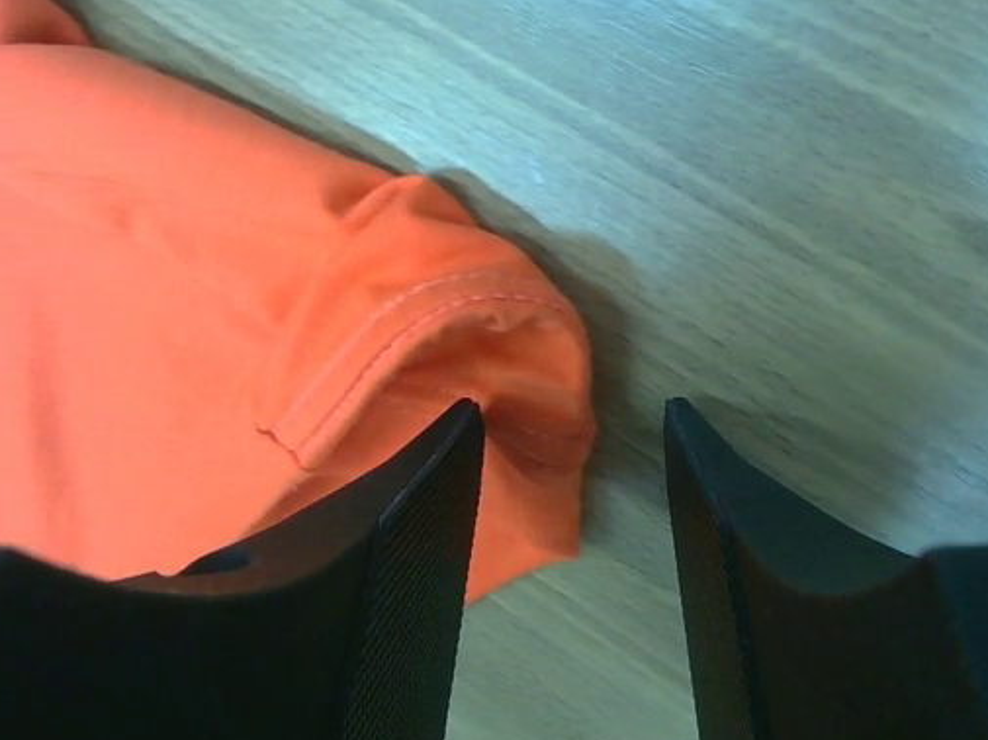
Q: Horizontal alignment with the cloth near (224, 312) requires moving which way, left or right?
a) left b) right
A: a) left
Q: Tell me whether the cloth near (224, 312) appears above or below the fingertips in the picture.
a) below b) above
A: b) above
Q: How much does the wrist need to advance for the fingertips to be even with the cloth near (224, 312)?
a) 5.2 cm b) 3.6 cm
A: b) 3.6 cm
